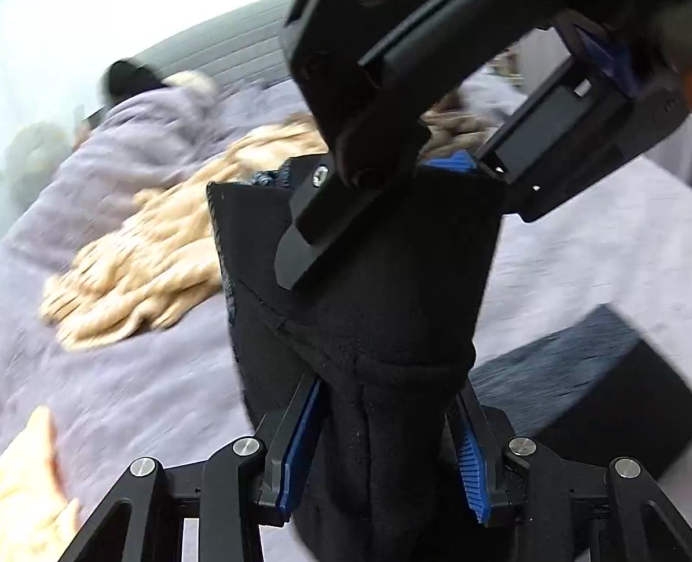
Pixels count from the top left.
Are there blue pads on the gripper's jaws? Yes, blue pads are visible.
Is it the case that the spot at (x=418, y=352) lies farther from the camera than the spot at (x=317, y=344)? no
Next: the point @ (x=384, y=308) or the lavender bed cover @ (x=645, y=266), which is closer to the camera? the point @ (x=384, y=308)
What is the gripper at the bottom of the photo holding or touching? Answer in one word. Fabric
Where along the depth axis is the spot at (x=636, y=294), counting from the camera? 11.7 inches
From the camera's point of view, is the spot at (x=258, y=454) more than 1.4 inches away? yes
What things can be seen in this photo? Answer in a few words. Gripper jaws, dark fabric, bed, tan cloth
